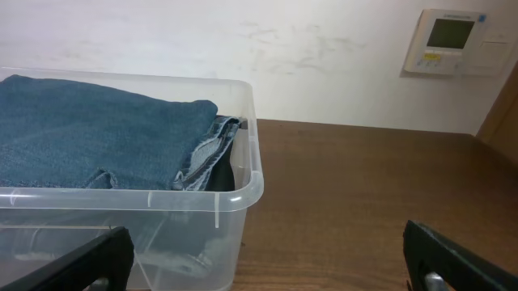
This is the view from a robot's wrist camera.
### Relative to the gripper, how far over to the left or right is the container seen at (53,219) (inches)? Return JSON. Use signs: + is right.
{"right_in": -5.4}

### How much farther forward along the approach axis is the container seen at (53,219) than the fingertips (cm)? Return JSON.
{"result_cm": 6.6}

